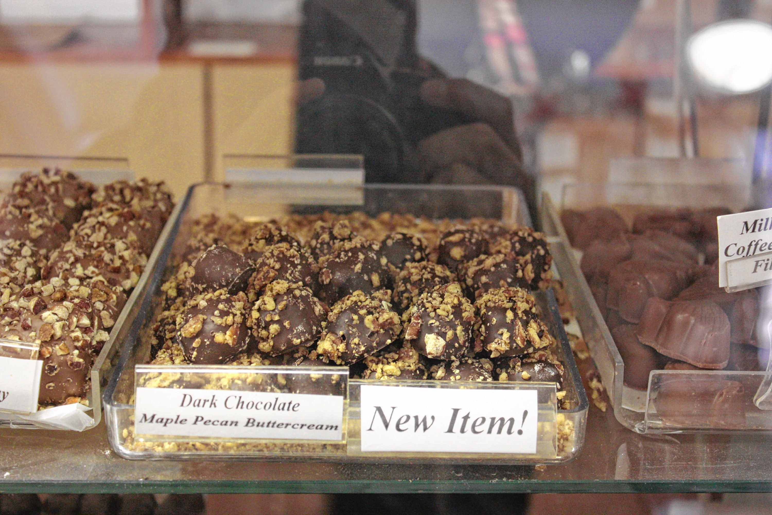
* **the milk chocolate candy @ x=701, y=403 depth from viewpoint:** 44.5 cm
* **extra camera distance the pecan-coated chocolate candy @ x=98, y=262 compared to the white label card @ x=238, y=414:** 8.3 cm
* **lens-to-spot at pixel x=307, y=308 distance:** 44.8 cm
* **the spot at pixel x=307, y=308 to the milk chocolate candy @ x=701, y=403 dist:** 17.0 cm
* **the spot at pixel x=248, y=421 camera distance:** 42.1 cm
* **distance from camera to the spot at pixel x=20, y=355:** 43.4 cm
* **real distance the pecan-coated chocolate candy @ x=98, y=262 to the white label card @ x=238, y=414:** 12.9 cm
